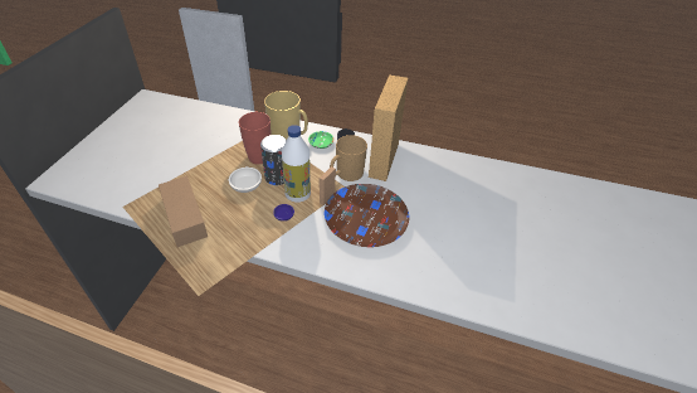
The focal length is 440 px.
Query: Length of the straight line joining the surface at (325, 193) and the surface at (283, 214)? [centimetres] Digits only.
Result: 11.3
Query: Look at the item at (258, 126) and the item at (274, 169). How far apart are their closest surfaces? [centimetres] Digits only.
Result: 2.7
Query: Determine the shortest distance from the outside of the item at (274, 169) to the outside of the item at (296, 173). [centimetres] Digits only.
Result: 1.3
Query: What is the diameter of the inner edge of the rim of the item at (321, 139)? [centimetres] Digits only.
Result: 6.7
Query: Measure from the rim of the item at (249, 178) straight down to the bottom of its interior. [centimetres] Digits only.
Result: 1.9
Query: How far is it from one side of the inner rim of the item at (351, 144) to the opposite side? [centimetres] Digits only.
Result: 7.6
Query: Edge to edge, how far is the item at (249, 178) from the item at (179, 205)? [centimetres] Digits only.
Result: 9.2
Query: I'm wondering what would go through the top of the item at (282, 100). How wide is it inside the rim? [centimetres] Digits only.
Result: 9.5
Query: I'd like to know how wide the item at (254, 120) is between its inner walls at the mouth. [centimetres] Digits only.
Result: 8.0
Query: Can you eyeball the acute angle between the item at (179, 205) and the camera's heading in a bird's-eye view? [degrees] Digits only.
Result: 31
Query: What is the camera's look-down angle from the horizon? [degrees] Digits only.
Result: 46
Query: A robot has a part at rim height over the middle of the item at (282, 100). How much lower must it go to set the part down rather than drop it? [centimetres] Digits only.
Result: 11.8
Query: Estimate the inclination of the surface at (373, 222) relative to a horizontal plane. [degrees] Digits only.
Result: 0
